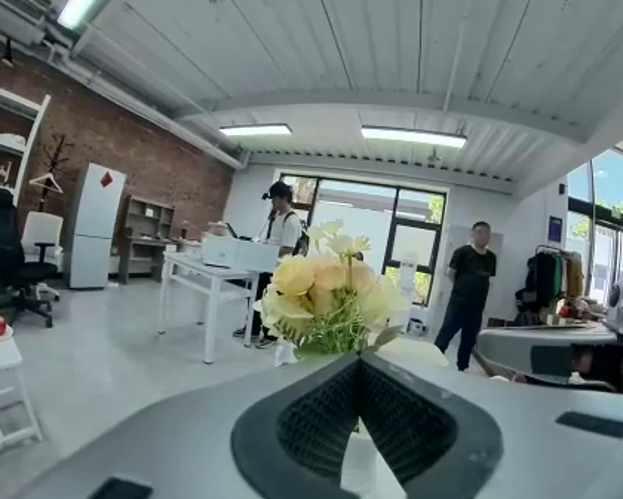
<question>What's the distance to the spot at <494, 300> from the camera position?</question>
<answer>2.94 metres</answer>
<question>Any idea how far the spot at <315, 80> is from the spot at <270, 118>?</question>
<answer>1.23 metres</answer>
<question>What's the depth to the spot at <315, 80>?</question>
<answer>2.11 metres</answer>
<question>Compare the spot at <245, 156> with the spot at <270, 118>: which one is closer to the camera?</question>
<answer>the spot at <270, 118></answer>
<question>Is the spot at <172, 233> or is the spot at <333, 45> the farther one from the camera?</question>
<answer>the spot at <172, 233></answer>
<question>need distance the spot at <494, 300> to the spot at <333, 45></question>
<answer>4.20 metres</answer>
